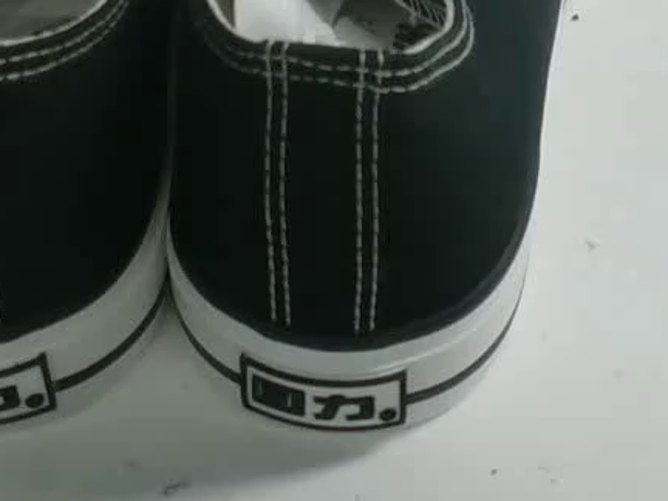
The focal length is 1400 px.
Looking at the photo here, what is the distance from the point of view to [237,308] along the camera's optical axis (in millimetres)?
239

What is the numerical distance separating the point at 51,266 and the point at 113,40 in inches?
1.51

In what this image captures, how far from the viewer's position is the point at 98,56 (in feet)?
0.72

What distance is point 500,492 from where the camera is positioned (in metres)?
0.24

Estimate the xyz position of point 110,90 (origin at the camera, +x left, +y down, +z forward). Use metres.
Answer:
(0.036, -0.026, 0.227)

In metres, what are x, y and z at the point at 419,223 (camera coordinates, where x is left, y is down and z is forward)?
(-0.014, -0.004, 0.221)

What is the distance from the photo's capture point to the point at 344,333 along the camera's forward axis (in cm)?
23.4

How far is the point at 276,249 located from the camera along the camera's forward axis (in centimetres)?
22.6

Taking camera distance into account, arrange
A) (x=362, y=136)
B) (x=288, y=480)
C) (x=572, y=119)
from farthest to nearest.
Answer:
(x=572, y=119) → (x=288, y=480) → (x=362, y=136)

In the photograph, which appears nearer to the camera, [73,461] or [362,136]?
[362,136]

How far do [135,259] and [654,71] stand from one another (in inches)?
5.44

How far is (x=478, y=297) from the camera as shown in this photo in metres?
0.24

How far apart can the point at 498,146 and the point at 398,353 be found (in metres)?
0.04

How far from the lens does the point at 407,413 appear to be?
0.827 feet

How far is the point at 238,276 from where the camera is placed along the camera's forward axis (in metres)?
0.23

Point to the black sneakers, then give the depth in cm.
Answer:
(328,189), 21.6 cm

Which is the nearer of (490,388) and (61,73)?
(61,73)
